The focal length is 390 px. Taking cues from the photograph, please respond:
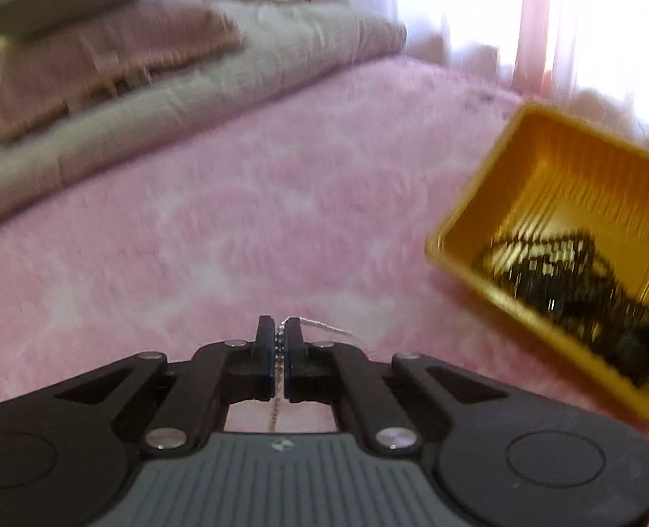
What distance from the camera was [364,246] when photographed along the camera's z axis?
0.412m

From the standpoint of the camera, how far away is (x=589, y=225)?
1.078 feet

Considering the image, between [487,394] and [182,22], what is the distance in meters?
0.716

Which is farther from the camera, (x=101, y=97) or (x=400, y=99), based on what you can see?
(x=400, y=99)

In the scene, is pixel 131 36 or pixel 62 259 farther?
pixel 131 36

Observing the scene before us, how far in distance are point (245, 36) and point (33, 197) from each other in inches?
19.72

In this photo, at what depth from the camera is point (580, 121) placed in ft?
1.004

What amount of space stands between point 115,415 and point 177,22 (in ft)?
2.297

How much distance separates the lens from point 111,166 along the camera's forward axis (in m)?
0.543

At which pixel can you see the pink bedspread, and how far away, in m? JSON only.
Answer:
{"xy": [187, 224], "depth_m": 0.442}

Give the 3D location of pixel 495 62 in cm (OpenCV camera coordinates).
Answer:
(63.2, -69.0, 117.0)

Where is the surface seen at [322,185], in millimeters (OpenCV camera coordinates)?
(-2, -100, 496)

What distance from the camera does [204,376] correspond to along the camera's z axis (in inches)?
3.23

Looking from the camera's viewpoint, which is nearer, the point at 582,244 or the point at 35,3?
the point at 582,244

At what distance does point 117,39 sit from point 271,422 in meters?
0.608

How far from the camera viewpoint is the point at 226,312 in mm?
349

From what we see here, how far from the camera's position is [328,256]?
1.321 feet

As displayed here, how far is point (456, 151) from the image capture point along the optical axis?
54.0 centimetres

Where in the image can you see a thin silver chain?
(327, 327)
